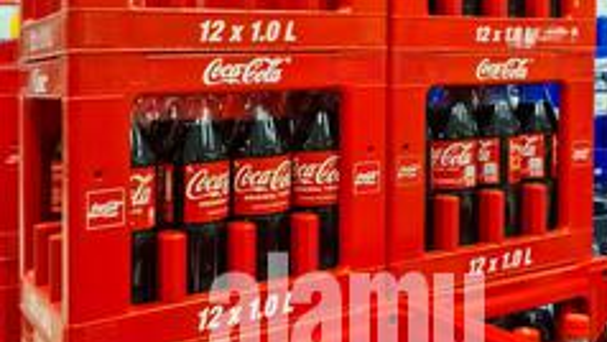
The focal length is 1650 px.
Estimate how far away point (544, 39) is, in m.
2.12
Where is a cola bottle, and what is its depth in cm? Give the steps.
Pixel: (141, 210)
Edge pixels: (141, 108), (144, 302)
Size in the image = sqrt((144 - 141)**2 + (302 - 108)**2) = 194 px
Real size ~ 21.1 cm
Distance = focal length * real size / size in the image = 1650 * 21.1 / 194 = 179.5 cm
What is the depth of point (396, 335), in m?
1.93
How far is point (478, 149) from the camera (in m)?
2.12
